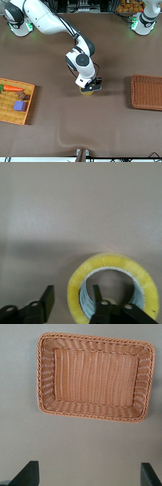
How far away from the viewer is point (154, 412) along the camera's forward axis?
0.578 metres

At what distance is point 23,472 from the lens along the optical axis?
13.5cm

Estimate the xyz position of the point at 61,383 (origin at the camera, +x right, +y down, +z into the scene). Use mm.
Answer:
(-64, -72, 593)

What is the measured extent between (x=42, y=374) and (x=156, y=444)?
1.517 feet

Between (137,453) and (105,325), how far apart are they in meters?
0.454

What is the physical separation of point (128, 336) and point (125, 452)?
40.5 cm

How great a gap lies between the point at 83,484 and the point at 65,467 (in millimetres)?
101

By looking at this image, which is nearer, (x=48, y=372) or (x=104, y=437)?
(x=48, y=372)

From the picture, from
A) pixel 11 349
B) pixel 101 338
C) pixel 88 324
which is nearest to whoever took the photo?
pixel 101 338

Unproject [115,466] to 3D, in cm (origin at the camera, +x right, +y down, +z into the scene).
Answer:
(12.9, 23.4, 64.2)

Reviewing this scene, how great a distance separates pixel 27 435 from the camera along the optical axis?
657 mm

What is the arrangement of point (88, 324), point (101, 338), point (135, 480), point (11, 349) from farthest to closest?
1. point (135, 480)
2. point (11, 349)
3. point (88, 324)
4. point (101, 338)

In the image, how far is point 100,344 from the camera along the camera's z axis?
1.690 feet

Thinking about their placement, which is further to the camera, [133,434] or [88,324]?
[133,434]

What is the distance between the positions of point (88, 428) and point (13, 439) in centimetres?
28.1

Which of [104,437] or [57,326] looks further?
[104,437]

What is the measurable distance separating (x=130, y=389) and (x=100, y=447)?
239mm

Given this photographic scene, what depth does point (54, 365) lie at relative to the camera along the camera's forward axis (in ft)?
1.909

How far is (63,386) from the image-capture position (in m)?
0.594

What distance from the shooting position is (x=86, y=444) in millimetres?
636

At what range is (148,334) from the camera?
52.6 centimetres

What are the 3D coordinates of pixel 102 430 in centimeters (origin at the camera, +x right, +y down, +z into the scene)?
(7.9, 9.1, 61.6)

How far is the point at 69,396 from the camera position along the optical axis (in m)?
0.601
